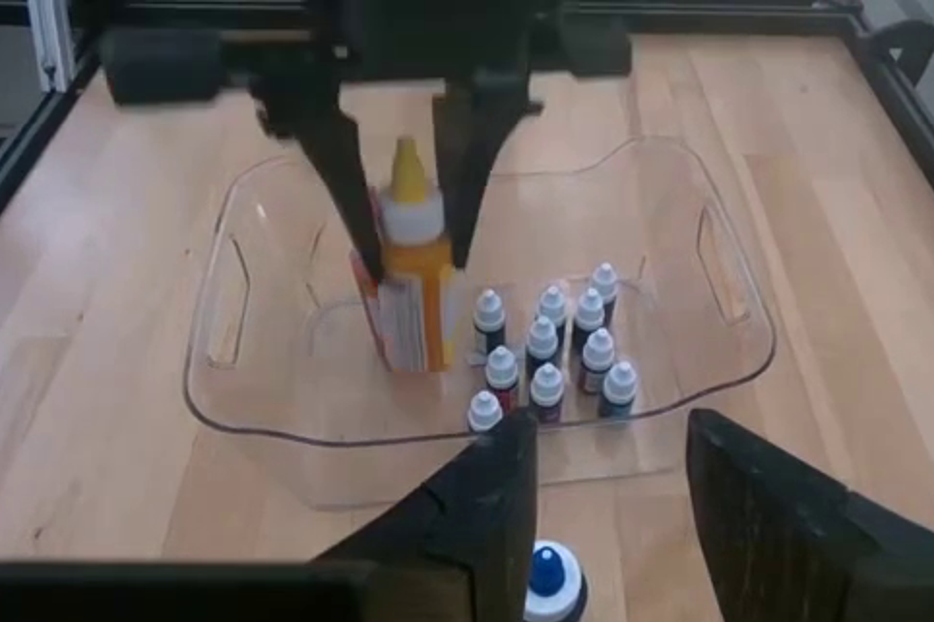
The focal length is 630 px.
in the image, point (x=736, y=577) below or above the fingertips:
below
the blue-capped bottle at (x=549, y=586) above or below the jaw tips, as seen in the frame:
below
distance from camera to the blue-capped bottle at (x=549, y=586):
23 cm
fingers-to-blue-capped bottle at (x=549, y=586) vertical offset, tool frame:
down: 11 cm
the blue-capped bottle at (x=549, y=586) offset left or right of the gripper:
left: 1 cm
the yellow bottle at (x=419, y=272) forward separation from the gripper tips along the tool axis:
18 cm
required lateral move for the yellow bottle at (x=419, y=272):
left
